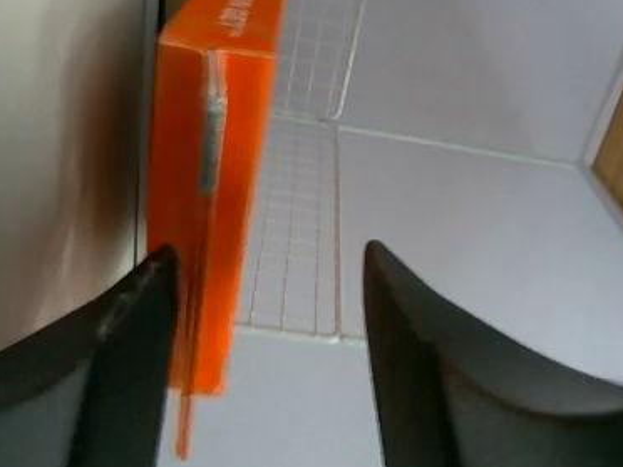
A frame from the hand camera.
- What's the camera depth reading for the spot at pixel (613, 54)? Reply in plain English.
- The spot at pixel (613, 54) lies at roughly 49.6 cm from the camera.
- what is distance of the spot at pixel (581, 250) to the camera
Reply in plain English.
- From where the picture was taken, the spot at pixel (581, 250) is about 44.3 cm away.
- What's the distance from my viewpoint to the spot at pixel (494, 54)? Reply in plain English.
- The estimated depth of the spot at pixel (494, 54) from the camera is 47.9 cm.
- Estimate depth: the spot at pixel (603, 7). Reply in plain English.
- Looking through the camera, the spot at pixel (603, 7) is about 50.0 cm away.
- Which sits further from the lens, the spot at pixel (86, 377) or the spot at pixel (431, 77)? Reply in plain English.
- Of the spot at pixel (431, 77) and the spot at pixel (86, 377), the more remote from the camera is the spot at pixel (431, 77).
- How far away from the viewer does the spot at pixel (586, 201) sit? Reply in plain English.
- The spot at pixel (586, 201) appears at a camera distance of 44.8 cm.
